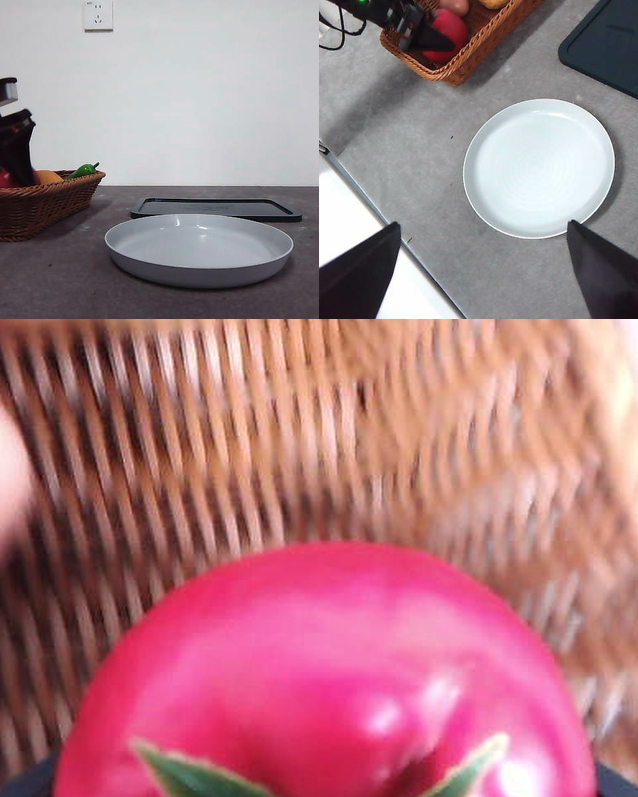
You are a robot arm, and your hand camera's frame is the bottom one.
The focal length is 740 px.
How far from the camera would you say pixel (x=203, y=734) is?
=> ~0.09 m
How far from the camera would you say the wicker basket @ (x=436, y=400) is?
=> ~0.16 m
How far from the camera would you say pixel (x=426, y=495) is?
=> ~0.17 m
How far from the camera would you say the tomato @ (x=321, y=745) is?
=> ~0.09 m
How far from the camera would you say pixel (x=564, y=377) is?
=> ~0.14 m
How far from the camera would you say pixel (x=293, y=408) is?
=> ~0.18 m
